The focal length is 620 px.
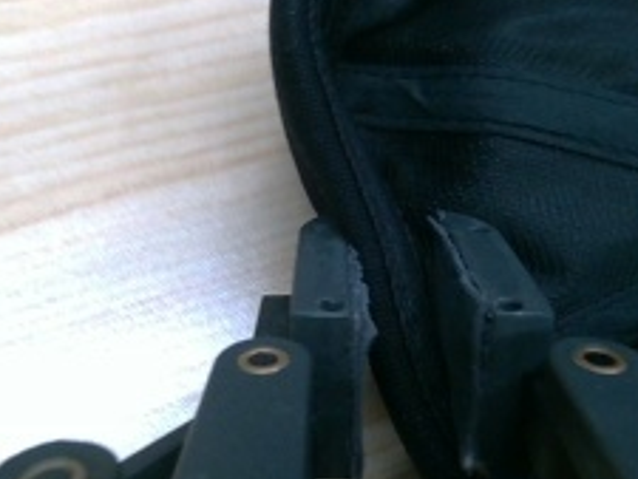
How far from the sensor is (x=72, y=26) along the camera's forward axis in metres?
0.157

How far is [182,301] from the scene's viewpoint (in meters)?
0.133

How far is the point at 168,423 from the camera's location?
12.3 cm

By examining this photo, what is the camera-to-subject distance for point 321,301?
0.079 meters

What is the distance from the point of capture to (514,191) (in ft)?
0.373

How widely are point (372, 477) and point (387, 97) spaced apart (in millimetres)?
78

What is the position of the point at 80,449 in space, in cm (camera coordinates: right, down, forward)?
(-2.4, 2.1, 6.3)

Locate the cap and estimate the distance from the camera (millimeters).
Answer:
(608, 114), 124 millimeters

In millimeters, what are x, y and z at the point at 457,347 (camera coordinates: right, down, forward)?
(19, 15, 83)

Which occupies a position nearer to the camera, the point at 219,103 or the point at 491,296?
the point at 491,296

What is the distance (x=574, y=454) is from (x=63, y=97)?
135 mm

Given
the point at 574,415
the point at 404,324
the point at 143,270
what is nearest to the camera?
the point at 574,415

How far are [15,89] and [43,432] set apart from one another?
0.265 feet

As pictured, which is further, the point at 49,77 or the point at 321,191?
the point at 49,77

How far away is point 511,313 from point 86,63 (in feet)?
0.410

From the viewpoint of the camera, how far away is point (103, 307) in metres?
0.130

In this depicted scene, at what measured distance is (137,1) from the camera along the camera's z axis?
0.535 feet

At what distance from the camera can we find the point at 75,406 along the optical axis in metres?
0.122
